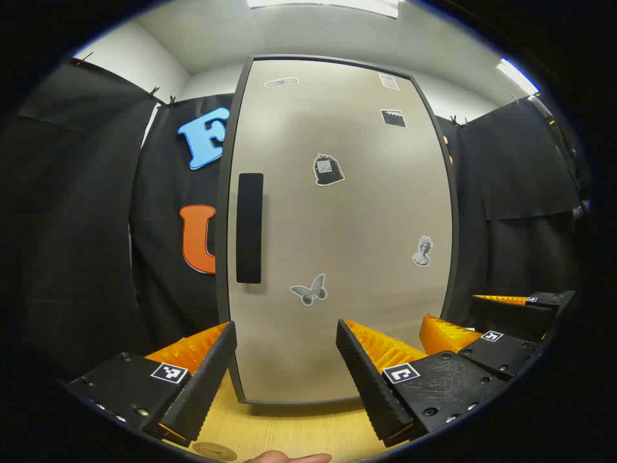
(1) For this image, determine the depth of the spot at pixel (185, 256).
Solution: around 65.9 cm
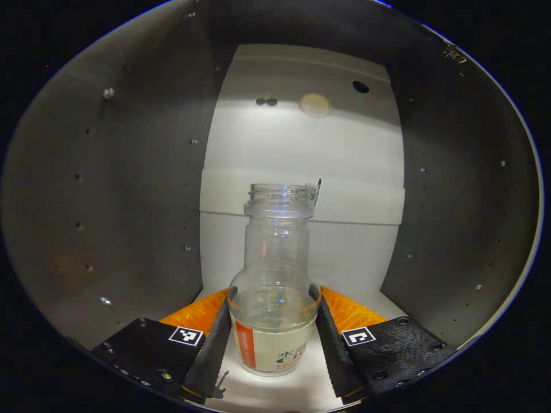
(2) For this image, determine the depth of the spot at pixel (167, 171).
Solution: around 16.3 cm
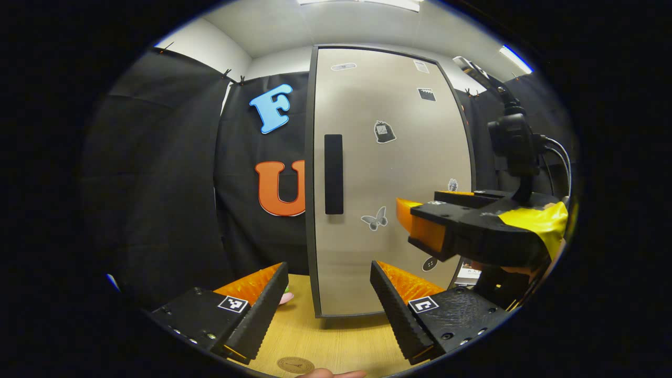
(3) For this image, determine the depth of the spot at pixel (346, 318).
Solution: around 30.4 cm
